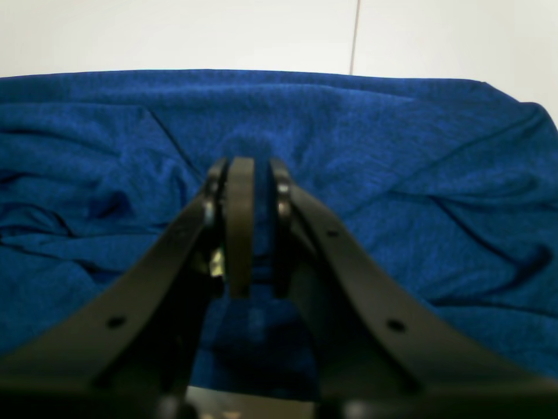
### How much distance separates the camera from the spot at pixel 244,59? Give it in metres. Number only.
0.189

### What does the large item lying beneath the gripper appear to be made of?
It appears to be made of soft woven or knitted fabric.

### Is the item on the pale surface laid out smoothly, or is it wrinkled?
It is wrinkled, with several folds and creases across it.

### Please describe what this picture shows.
The picture shows a piece of dark blue cloth lying crumpled on a pale surface, with the dark, blurred fingers of a gripper extending over it from the bottom of the frame.

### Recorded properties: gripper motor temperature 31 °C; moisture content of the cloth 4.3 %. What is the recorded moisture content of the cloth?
The recorded moisture content of the cloth is 4.3 %.

